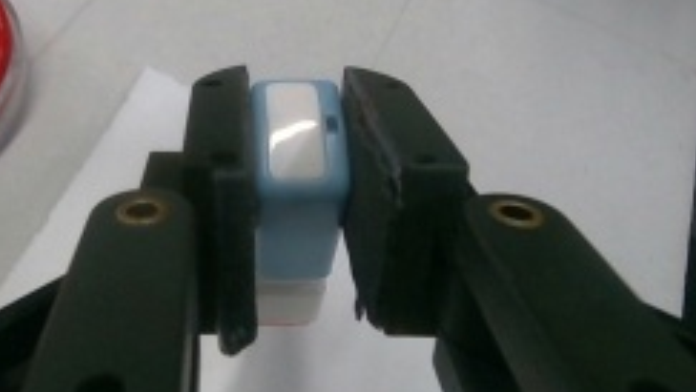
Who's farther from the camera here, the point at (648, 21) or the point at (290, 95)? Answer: Seen from the camera, of the point at (648, 21) and the point at (290, 95) the further one is the point at (648, 21).
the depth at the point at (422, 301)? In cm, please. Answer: The range from the camera to the point at (422, 301) is 9.3cm.
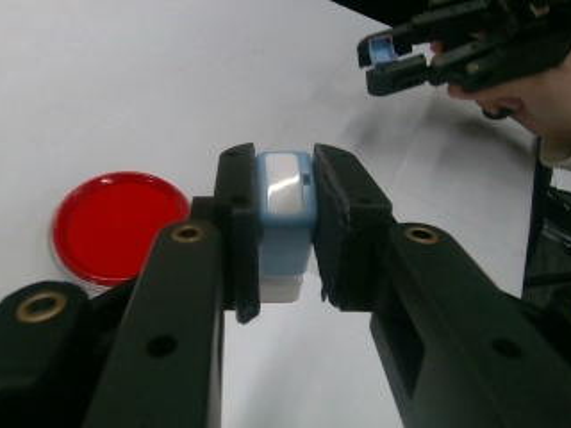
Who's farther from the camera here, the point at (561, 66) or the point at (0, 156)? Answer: Seen from the camera, of the point at (561, 66) and the point at (0, 156) the further one is the point at (561, 66).
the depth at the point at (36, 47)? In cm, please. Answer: The range from the camera to the point at (36, 47) is 30.0cm.
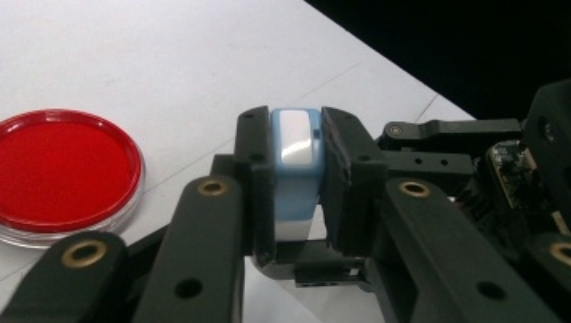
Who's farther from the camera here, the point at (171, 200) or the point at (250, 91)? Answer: Seen from the camera, of the point at (171, 200) and the point at (250, 91) the further one is the point at (250, 91).
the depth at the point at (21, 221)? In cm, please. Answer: The range from the camera to the point at (21, 221) is 14.1cm.
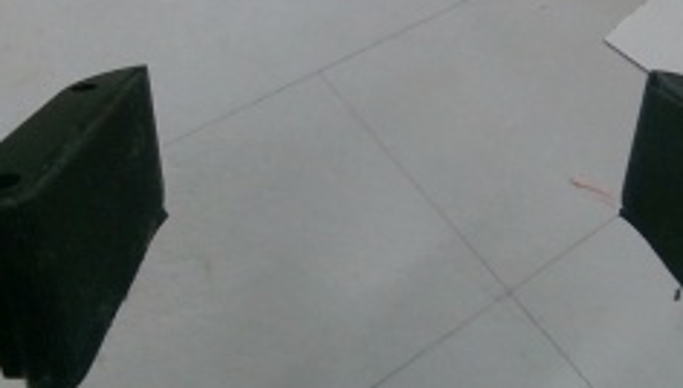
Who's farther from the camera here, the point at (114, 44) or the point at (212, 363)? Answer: Seen from the camera, of the point at (114, 44) and the point at (212, 363) the further one is the point at (114, 44).
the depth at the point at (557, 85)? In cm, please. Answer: The range from the camera to the point at (557, 85) is 19.8cm.
